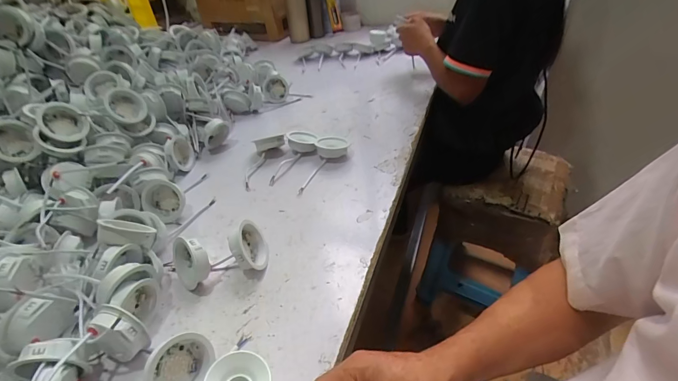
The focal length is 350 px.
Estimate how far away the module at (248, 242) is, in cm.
49.7
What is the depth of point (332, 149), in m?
0.713
